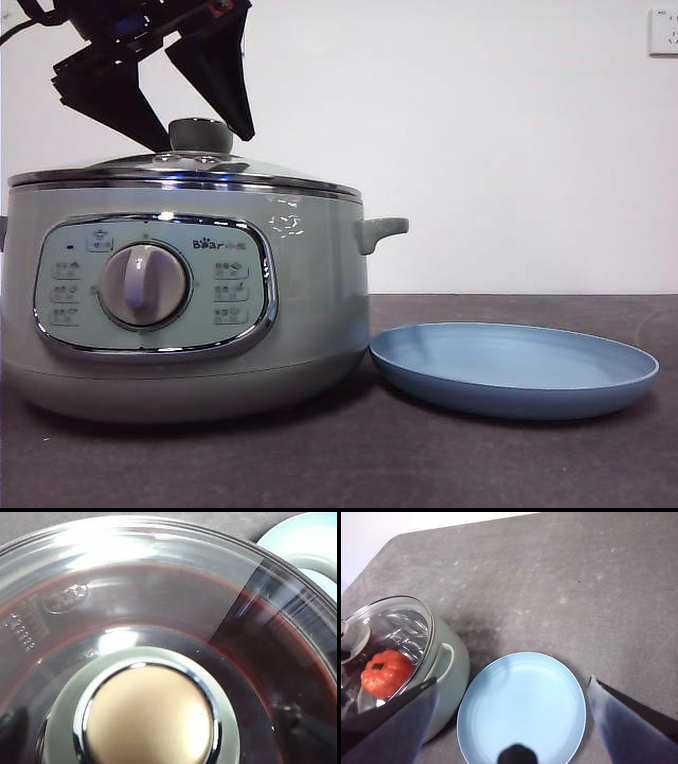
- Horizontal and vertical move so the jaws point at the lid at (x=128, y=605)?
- left: 1.4 cm; up: 1.1 cm
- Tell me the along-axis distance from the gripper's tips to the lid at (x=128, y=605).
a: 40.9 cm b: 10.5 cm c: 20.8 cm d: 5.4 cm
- b
